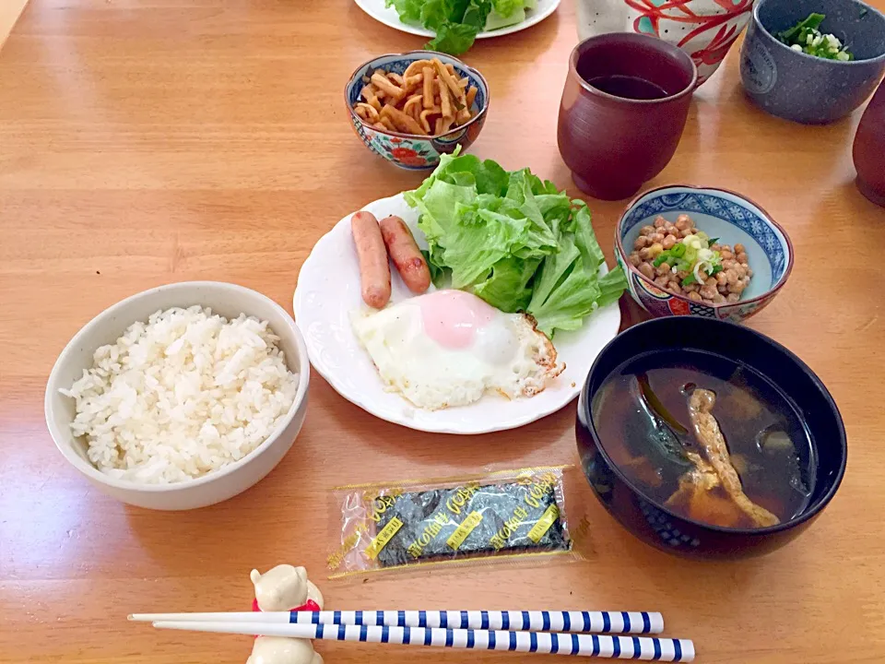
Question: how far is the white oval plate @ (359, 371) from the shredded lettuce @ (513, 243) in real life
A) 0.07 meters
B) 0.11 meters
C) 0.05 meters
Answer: B) 0.11 meters

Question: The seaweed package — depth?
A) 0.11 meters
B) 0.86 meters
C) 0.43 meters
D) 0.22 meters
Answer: C) 0.43 meters

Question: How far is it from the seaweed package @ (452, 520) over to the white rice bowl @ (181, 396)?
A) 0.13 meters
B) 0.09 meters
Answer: A) 0.13 meters

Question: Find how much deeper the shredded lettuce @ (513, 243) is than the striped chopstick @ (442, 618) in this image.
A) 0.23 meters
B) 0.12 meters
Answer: B) 0.12 meters

